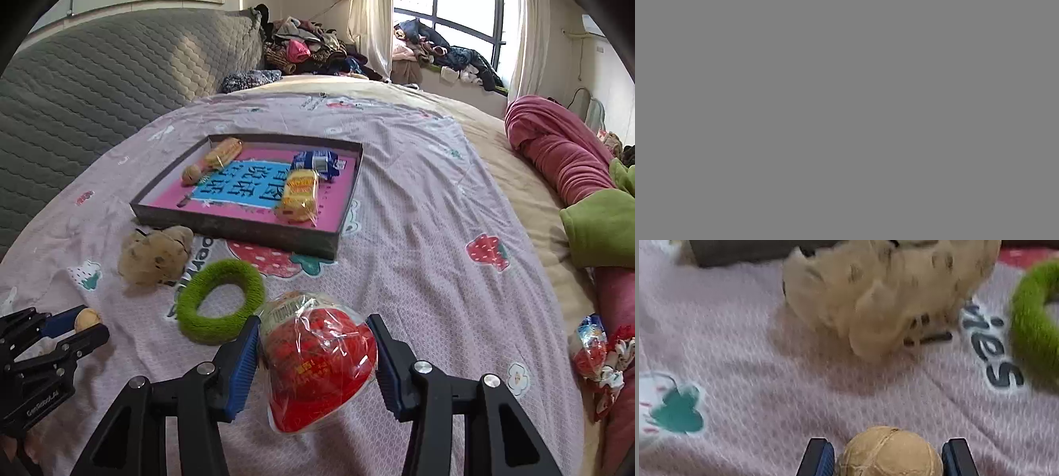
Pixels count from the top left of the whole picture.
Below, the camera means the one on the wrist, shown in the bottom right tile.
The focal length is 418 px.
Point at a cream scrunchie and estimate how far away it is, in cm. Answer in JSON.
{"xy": [892, 293], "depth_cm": 16.3}
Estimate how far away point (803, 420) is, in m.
0.170
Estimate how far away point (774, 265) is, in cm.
24.3
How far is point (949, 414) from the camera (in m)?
0.175
